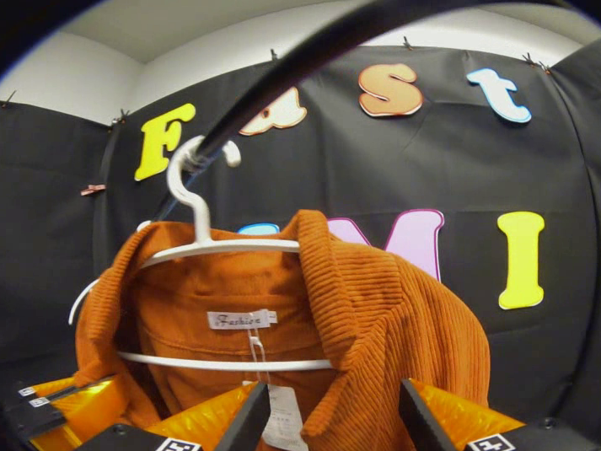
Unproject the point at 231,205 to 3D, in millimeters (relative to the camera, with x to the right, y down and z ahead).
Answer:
(-202, -70, 771)

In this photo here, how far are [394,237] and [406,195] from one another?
0.13 meters

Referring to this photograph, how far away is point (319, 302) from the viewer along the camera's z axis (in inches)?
5.57

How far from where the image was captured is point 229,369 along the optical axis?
0.569 feet

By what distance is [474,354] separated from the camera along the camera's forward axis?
0.453ft

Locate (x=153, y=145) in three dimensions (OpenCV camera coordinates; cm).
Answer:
(-56.3, -36.5, 88.6)

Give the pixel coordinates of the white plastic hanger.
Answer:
(223,249)

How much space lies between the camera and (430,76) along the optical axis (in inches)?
28.17

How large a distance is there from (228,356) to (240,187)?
2.122 feet

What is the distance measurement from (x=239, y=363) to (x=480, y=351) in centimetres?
18.0

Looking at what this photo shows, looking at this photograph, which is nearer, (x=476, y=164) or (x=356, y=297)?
(x=356, y=297)

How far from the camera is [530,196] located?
1.877 ft

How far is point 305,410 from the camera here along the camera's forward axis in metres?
0.16

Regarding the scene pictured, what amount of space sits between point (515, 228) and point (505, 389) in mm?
566

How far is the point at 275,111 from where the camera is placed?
800 mm

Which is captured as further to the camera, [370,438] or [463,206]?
[463,206]

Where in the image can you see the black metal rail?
(330,45)

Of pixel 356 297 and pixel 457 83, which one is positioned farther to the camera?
pixel 457 83

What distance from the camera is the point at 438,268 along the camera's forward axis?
0.60 metres
